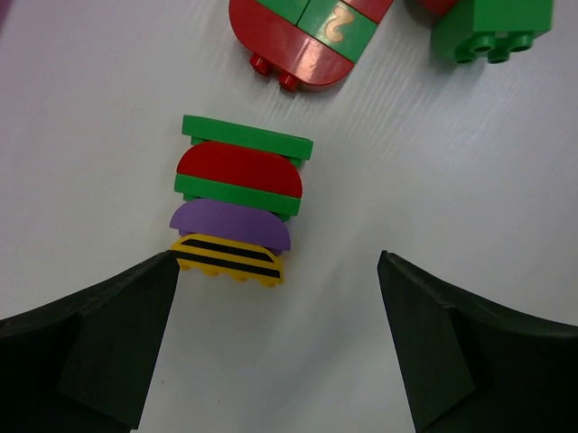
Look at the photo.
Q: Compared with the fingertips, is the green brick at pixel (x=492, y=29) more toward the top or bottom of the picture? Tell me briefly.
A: The green brick at pixel (x=492, y=29) is nearer the top of the picture than the fingertips.
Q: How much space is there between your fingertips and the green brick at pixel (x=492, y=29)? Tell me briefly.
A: From the fingertips, the distance to the green brick at pixel (x=492, y=29) comes to 129 millimeters.
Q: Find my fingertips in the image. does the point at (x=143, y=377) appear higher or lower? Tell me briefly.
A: The point at (x=143, y=377) is lower in the image.
